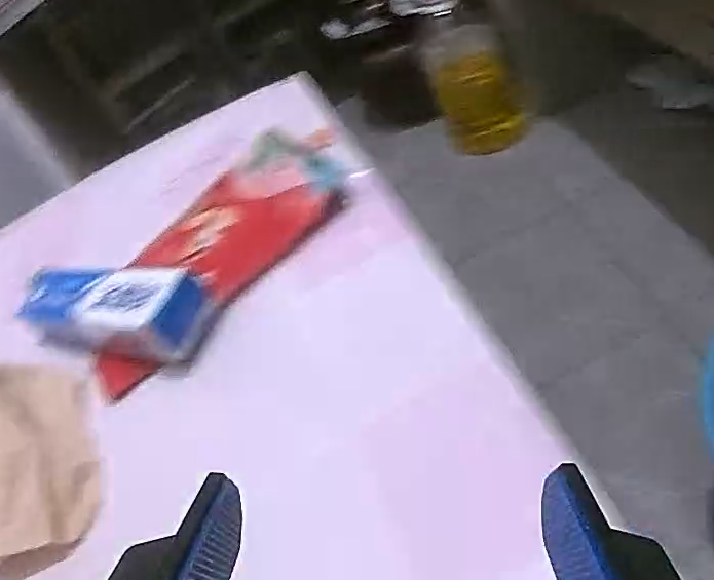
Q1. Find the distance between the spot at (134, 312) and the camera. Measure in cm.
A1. 35.5 centimetres

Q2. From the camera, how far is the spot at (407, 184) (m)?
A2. 1.269 metres

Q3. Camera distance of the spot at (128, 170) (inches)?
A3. 25.2 inches

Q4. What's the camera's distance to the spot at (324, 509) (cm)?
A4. 25.5 centimetres

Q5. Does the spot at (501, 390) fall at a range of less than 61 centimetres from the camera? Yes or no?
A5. yes

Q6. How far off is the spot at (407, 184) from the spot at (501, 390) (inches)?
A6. 41.1 inches

